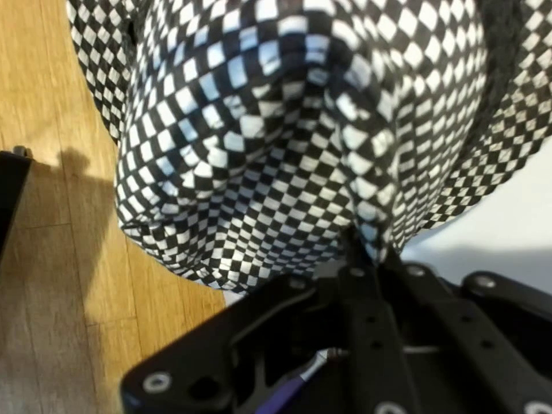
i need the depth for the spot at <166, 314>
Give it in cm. The spot at <166, 314> sits about 134.5cm away.
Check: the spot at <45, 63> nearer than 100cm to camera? no
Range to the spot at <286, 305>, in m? About 0.111m.
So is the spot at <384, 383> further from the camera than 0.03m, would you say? yes
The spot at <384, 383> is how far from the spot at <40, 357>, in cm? Around 141.9cm.
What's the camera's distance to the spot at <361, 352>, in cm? Estimated at 8.6cm.
